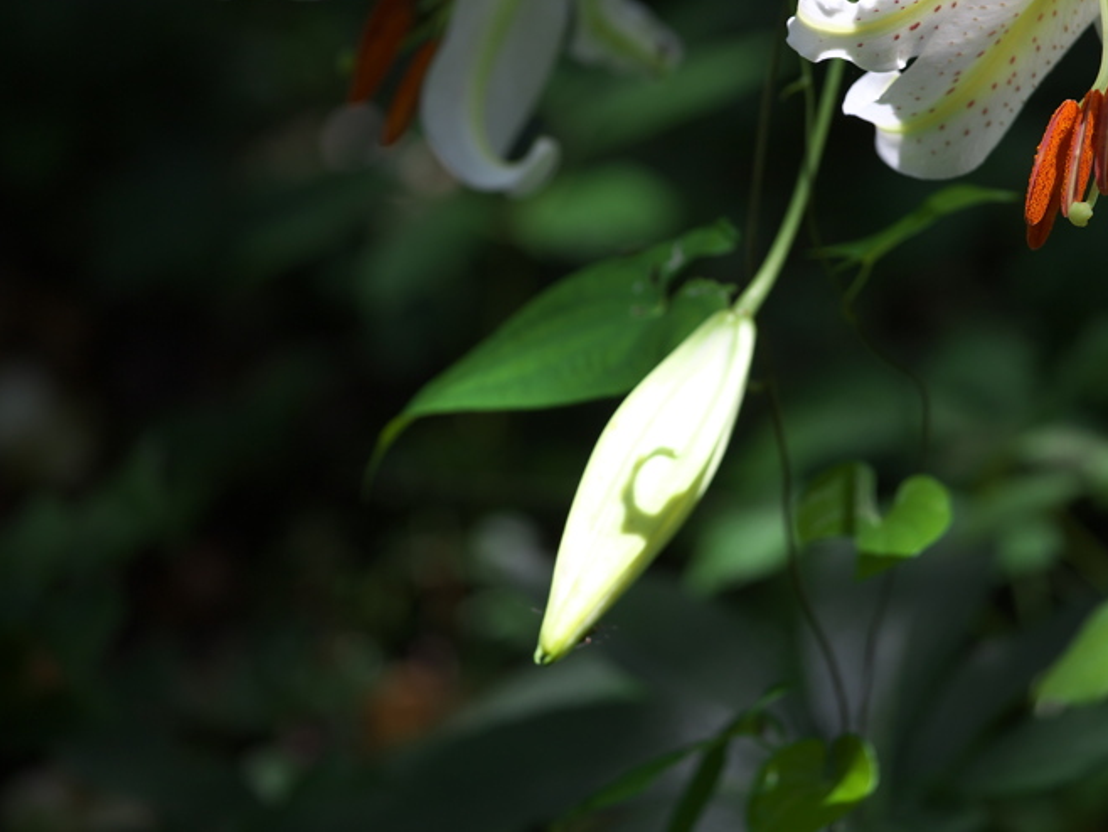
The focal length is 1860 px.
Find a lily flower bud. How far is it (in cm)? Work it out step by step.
Pixel: (645, 475)
Opposite edges: (539, 662), (740, 314)
Size in pixels = √((740 − 539)² + (662 − 314)²) = 402 px
Actual size ≈ 10.8 cm
Depth = focal length × actual size / size in pixels = 1860 × 10.8 / 402 = 50.0 cm
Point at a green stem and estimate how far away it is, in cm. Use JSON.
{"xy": [820, 110], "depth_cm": 55.3}
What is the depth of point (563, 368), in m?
0.55
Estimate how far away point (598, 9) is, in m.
0.70
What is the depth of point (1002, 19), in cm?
54.8
